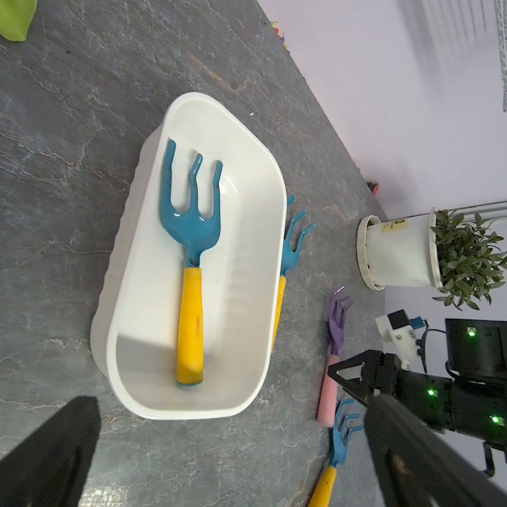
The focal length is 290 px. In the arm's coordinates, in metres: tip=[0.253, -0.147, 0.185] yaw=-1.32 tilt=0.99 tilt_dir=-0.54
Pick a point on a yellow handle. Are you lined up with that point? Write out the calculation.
Yellow handle: pixel (191, 325)
Going straight down, the gripper lands at: (59, 350)
Offset right in the image ≈ 0.103 m
Offset up in the image ≈ 0.011 m
Image right, in the arm's axes = (cos(yaw), sin(yaw)) = (cos(-1.32), sin(-1.32)) = (0.248, -0.969)
Image up, in the arm's axes = (-sin(yaw), cos(yaw)) = (0.969, 0.248)
Move = offset right × image right + offset up × image up = 0.103 × (0.248, -0.969) + 0.011 × (0.969, 0.248) = (0.036, -0.097) m
Target = tip + move = (0.253, -0.147) + (0.036, -0.097) = (0.289, -0.244) m
Length of the move = √(0.036² + (-0.097)²) = 0.103 m
Lined up (within 0.02 m)? 0.103 ≥ 0.02, so no
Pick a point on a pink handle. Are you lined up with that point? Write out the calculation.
Pink handle: pixel (328, 392)
Going straight down, the gripper lands at: (59, 350)
Offset right in the image ≈ 0.383 m
Offset up in the image ≈ -0.104 m
Image right, in the arm's axes = (cos(yaw), sin(yaw)) = (cos(-1.32), sin(-1.32)) = (0.248, -0.969)
Image up, in the arm's axes = (-sin(yaw), cos(yaw)) = (0.969, 0.248)
Move = offset right × image right + offset up × image up = 0.383 × (0.248, -0.969) + (-0.104) × (0.969, 0.248) = (-0.006, -0.397) m
Target = tip + move = (0.253, -0.147) + (-0.006, -0.397) = (0.247, -0.544) m
Length of the move = √((-0.006)² + (-0.397)²) = 0.397 m
Lined up (within 0.02 m)? 0.397 ≥ 0.02, so no
